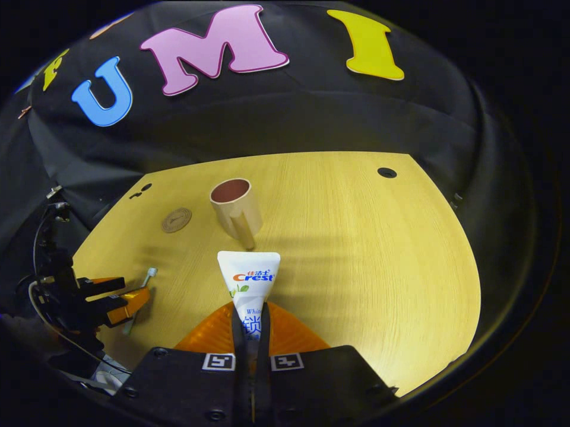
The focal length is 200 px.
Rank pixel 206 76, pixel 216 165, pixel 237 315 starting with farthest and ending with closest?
pixel 216 165
pixel 206 76
pixel 237 315

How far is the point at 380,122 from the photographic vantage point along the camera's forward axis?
464 mm

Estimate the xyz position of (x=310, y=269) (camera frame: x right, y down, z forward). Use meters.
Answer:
(0.042, 0.099, 0.288)

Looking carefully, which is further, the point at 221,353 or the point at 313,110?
the point at 313,110

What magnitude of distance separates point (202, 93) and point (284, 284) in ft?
1.874

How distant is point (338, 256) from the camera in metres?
0.300

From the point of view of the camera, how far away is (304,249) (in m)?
0.320

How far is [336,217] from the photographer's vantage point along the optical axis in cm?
36.9

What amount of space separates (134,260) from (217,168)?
44.4 cm

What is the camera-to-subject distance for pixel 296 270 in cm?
29.0

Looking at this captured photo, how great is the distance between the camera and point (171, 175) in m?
0.687

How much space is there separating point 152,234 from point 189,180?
28.0 centimetres

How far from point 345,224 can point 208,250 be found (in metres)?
0.271

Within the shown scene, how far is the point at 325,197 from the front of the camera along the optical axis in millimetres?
422

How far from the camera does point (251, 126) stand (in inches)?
20.47

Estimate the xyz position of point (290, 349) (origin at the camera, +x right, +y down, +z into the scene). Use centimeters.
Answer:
(0.7, 7.7, 7.4)

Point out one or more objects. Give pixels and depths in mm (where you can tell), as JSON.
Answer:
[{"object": "toothbrush", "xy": [150, 274], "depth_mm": 301}, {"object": "coaster", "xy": [177, 219], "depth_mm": 439}, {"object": "desktop", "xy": [390, 267], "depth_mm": 265}, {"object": "cup", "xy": [235, 207], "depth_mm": 303}, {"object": "white toothpaste tube", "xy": [249, 279]}]

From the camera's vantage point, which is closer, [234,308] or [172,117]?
[234,308]
